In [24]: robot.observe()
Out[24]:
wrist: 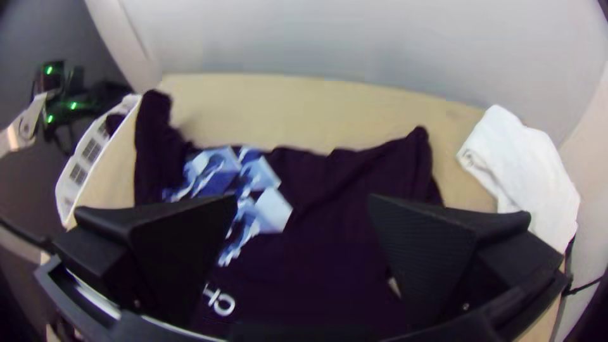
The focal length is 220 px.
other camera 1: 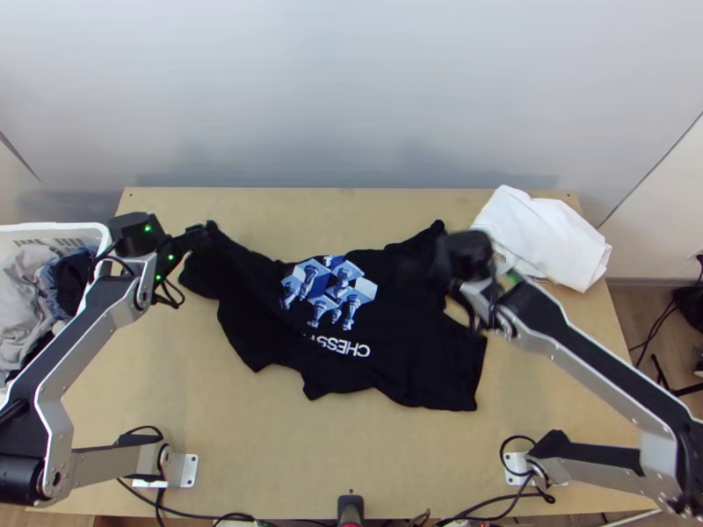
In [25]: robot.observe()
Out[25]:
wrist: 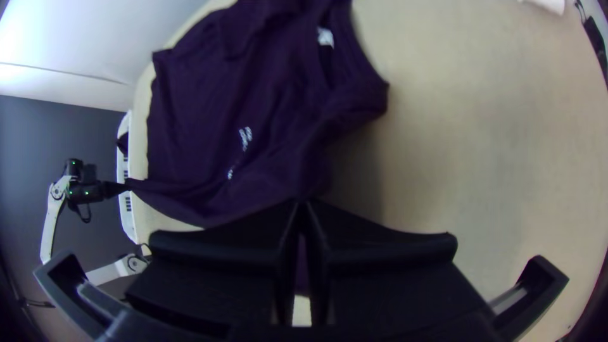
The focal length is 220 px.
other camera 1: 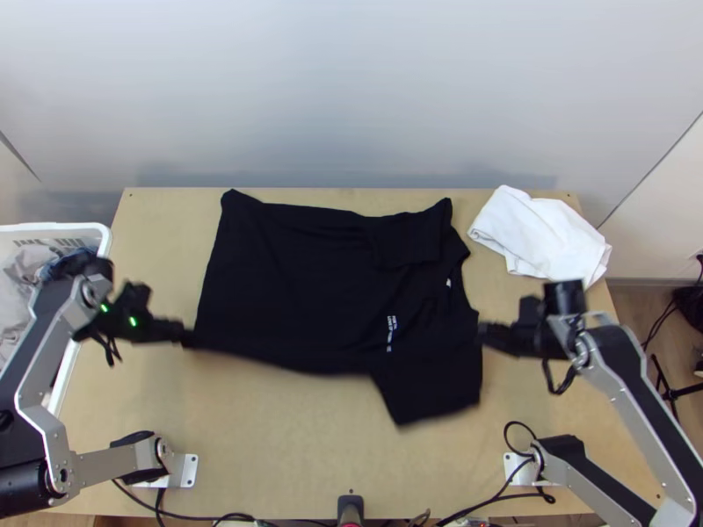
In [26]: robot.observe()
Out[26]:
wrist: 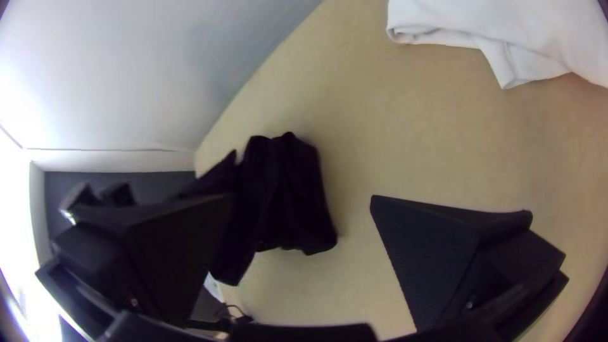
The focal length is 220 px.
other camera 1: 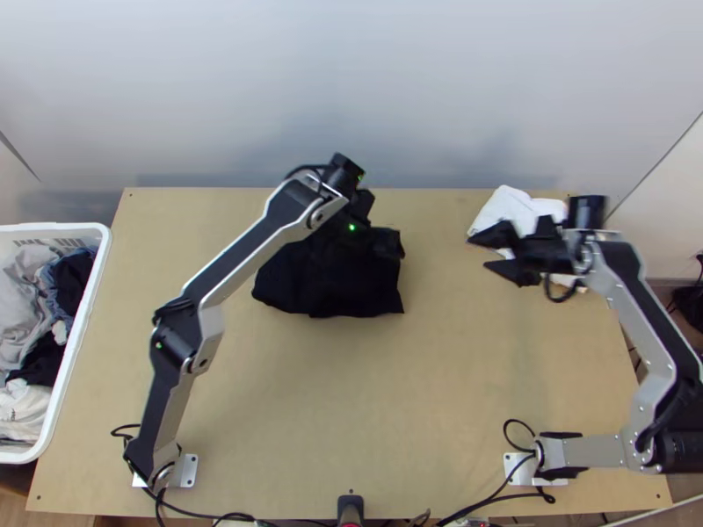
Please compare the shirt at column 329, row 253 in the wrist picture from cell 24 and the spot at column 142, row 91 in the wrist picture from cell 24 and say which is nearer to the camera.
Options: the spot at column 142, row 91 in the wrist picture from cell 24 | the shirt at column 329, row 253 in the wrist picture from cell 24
the shirt at column 329, row 253 in the wrist picture from cell 24
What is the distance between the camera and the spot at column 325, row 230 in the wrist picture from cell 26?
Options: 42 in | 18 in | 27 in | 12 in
12 in
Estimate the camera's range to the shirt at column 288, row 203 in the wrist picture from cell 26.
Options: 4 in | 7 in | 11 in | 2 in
11 in
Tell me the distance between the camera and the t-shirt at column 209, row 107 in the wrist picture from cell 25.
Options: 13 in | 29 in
13 in
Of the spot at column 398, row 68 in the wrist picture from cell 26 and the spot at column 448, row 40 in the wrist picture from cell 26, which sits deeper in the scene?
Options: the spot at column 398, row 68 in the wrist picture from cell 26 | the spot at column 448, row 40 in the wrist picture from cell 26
the spot at column 398, row 68 in the wrist picture from cell 26
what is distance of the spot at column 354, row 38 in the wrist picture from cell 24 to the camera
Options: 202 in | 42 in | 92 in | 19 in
19 in
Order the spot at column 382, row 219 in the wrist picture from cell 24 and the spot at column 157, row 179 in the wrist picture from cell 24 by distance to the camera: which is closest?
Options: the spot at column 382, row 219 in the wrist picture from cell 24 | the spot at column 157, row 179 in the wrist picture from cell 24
the spot at column 382, row 219 in the wrist picture from cell 24
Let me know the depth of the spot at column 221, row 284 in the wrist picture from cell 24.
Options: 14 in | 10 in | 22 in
10 in
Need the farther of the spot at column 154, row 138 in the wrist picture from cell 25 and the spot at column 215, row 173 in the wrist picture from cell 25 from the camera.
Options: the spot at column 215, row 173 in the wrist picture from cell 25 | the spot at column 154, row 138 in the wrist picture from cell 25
the spot at column 154, row 138 in the wrist picture from cell 25
